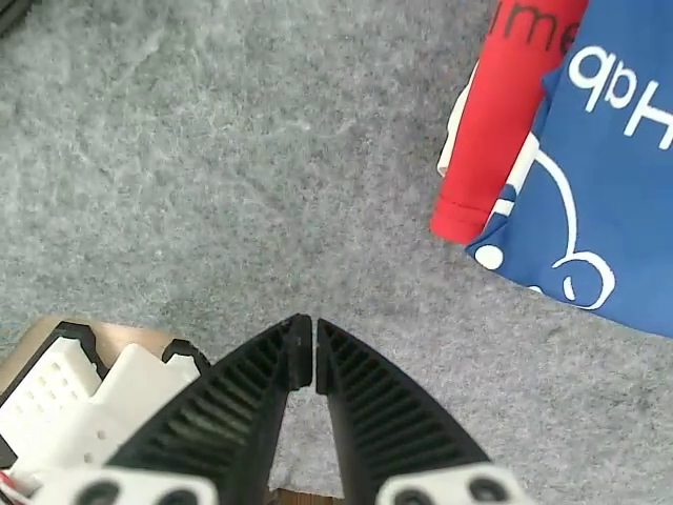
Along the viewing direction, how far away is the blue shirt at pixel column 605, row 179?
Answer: Estimated at 6.6 inches.
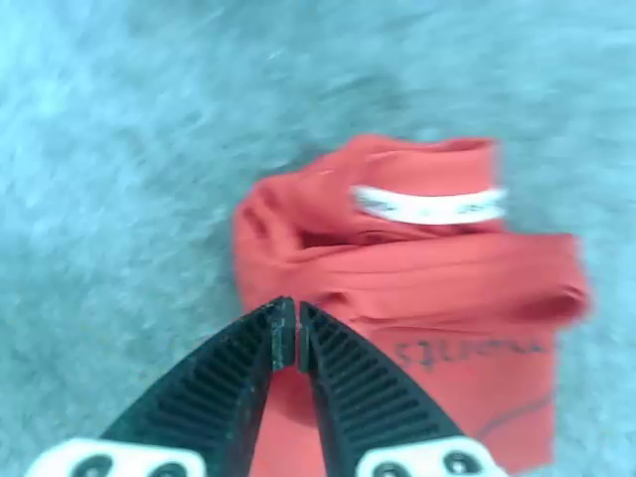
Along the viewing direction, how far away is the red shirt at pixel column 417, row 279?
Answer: Estimated at 5.9 inches.
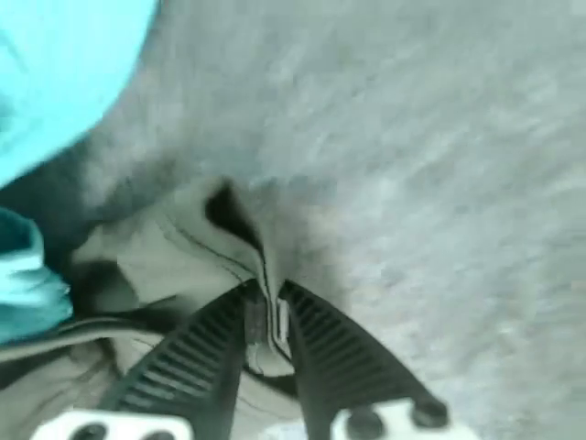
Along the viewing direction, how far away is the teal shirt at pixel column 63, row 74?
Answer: Estimated at 4.2 inches.
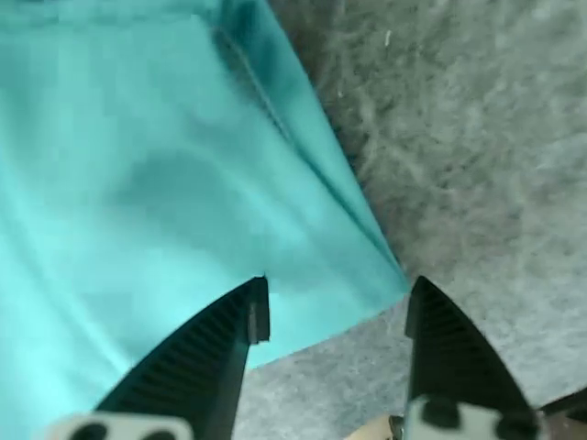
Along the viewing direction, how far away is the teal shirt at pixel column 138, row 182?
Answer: Estimated at 4.5 inches.
